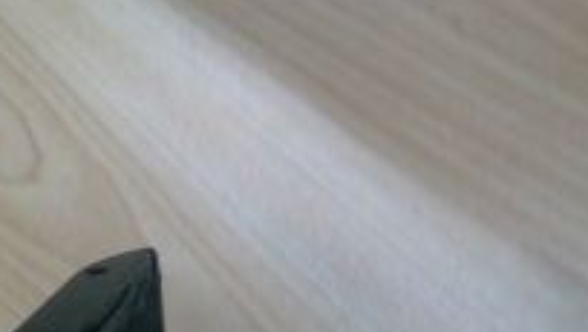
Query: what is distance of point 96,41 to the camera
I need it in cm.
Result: Point 96,41 sits about 15.8 cm away.
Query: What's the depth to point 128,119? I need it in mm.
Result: Estimated at 145 mm.
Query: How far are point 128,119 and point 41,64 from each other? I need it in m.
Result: Looks like 0.026 m.
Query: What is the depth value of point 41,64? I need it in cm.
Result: 15.4 cm from the camera.
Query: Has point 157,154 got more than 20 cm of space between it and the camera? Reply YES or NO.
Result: NO
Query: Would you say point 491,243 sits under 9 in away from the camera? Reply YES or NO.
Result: YES
